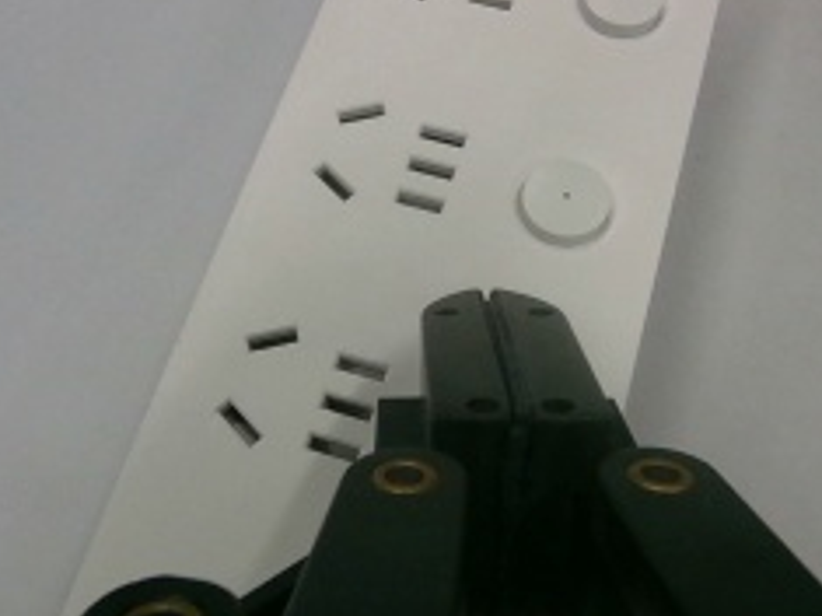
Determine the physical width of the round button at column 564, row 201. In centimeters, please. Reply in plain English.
It measures about 1.5 centimeters.
